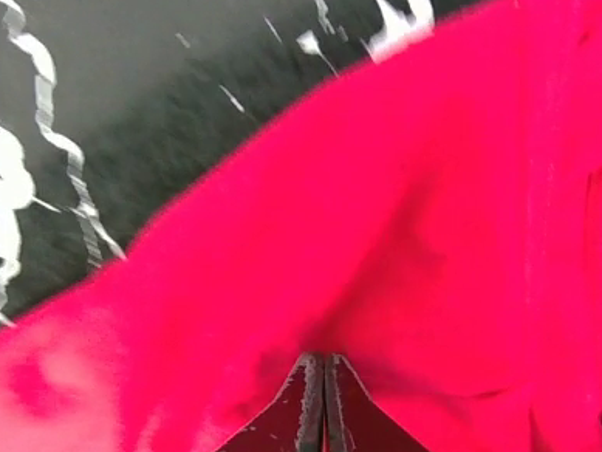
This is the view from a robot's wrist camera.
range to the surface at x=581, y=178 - 13 cm
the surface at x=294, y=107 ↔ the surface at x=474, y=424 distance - 9 cm
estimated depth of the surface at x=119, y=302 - 15 cm
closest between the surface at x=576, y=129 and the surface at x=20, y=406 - The surface at x=576, y=129
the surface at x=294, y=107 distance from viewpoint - 15 cm
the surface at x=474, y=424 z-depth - 14 cm
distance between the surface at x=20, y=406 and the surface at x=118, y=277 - 5 cm
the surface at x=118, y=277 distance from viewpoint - 15 cm
